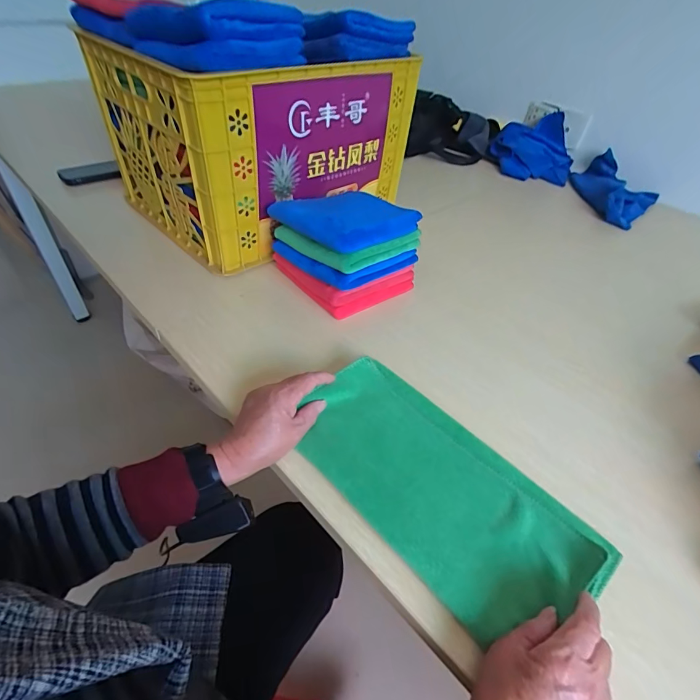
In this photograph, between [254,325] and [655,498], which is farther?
[254,325]

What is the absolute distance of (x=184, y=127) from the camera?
56.0 centimetres

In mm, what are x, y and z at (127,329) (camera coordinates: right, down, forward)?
(-786, -73, 1423)

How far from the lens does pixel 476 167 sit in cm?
122.8

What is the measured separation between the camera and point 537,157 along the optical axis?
3.978ft

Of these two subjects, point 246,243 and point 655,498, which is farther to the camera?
point 246,243

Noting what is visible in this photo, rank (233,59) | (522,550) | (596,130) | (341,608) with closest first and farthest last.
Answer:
(522,550)
(233,59)
(341,608)
(596,130)

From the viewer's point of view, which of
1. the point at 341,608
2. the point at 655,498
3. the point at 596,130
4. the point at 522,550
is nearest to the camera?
the point at 522,550

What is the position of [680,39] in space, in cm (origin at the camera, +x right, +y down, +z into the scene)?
(101.7, -95.7, 124.2)

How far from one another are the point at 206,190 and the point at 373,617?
1025 millimetres

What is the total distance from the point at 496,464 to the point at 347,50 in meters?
0.73

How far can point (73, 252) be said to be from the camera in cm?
199.2

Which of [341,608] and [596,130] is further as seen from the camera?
[596,130]

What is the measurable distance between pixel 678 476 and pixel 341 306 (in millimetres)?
475

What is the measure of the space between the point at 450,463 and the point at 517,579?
12.0 cm

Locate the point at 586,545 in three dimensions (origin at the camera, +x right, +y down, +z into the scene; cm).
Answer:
(22.0, 18.2, 37.6)

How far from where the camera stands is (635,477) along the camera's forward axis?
468 mm

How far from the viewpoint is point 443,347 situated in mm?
587

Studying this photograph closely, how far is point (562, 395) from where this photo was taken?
0.55 metres

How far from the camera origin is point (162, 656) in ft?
0.76

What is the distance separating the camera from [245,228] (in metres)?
0.67

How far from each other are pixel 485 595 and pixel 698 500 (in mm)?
304

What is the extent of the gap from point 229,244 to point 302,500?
1.430 feet
